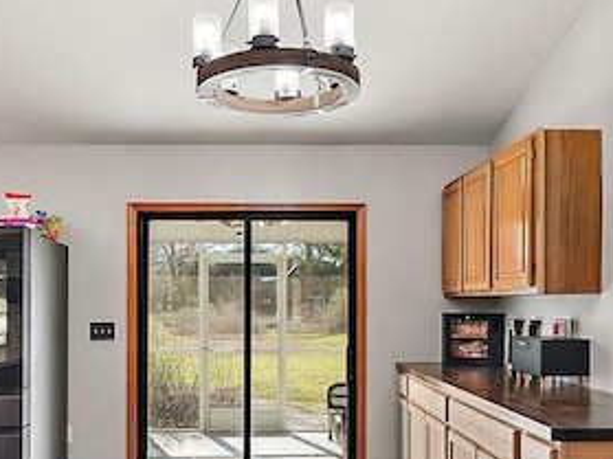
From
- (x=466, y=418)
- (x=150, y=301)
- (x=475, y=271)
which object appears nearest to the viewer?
(x=466, y=418)

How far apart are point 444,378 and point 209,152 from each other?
2.22 meters

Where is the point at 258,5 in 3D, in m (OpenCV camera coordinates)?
(-0.15, -0.68, 2.51)

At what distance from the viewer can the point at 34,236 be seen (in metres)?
4.49

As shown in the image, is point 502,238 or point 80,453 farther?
point 80,453

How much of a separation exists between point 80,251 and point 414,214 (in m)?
2.25

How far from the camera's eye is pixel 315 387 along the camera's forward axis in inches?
214

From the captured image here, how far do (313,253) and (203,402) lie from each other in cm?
126

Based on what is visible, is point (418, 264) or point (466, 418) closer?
point (466, 418)

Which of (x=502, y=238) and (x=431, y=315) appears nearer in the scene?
(x=502, y=238)

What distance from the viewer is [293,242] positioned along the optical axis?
5496 mm

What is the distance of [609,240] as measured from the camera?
11.8 feet

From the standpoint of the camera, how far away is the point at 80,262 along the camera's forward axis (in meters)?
5.28

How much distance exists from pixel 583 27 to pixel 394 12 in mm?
906

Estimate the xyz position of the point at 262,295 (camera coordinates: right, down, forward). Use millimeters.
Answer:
(-303, 452, 5426)

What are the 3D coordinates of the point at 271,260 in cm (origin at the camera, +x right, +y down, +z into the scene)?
(-24, 21, 546)

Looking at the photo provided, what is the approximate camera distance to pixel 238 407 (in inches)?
212

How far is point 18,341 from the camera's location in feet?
14.3

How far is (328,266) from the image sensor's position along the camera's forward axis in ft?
18.1

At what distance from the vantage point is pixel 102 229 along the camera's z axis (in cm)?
532

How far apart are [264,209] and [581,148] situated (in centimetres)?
234

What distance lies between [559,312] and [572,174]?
0.91 meters

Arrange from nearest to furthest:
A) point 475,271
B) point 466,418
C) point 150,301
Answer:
point 466,418
point 475,271
point 150,301
